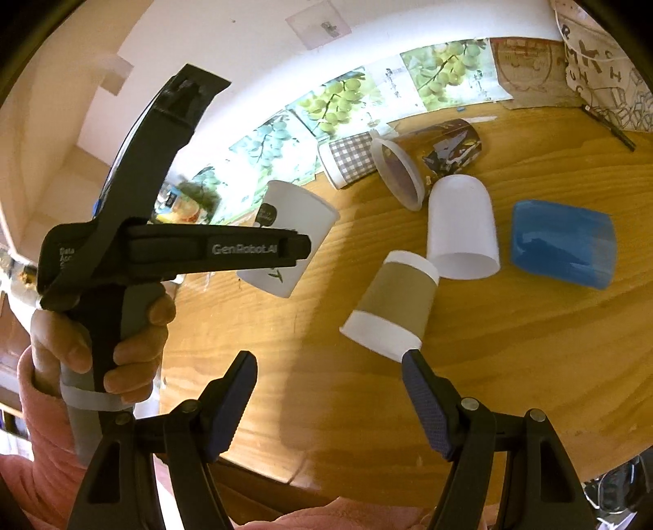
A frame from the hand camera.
> What depth would a depth sensor at the camera report for pixel (426, 96)? Measure in cm.
31.0
> What depth would a depth sensor at the camera report for pixel (220, 446)? Measure in cm.
6.9
> What depth would a depth sensor at the camera report for pixel (540, 295)? Measure in cm.
16.9
> What depth would a depth sensor at the camera report for pixel (212, 333)? Measure in cm.
39.4
> What depth would a depth sensor at the camera report for pixel (516, 182)? Measure in cm.
20.9
> What depth would a depth sensor at the camera report for pixel (228, 473)? Measure in cm.
28.1
> Pixel (292, 181) — depth? Measure in cm.
41.1
